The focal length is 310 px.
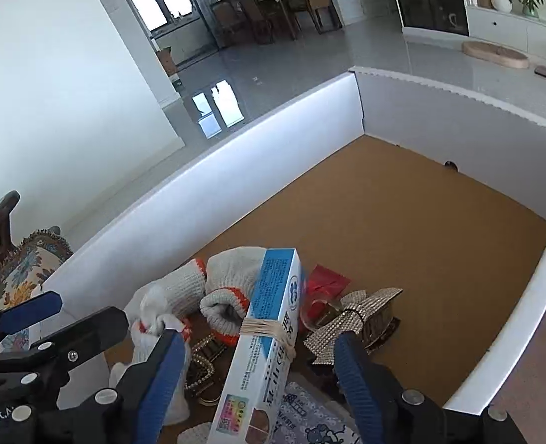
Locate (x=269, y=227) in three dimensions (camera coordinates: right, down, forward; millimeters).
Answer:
(-4, 7, 335)

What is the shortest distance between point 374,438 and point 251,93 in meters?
2.540

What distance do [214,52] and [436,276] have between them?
5.327 metres

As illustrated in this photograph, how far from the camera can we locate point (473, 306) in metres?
0.199

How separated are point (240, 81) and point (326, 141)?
2.639 meters

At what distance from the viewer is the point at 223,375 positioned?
0.226 meters

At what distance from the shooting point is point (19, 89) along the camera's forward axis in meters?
1.177

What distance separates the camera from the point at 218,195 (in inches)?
12.96

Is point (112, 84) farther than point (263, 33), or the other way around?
point (263, 33)

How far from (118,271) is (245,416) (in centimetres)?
22.5

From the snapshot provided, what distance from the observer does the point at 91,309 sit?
294mm

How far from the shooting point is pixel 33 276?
627mm

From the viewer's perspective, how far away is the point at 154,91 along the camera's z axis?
285.7cm

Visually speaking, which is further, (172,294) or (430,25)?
(430,25)

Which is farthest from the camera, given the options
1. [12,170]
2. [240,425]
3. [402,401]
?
[12,170]

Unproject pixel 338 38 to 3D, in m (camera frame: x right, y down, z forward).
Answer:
(0.770, -2.128, 3.032)

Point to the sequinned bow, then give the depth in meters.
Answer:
(356, 319), 0.186 meters

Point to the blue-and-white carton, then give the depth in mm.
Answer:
(264, 354), 166 mm

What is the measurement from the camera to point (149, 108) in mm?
1722
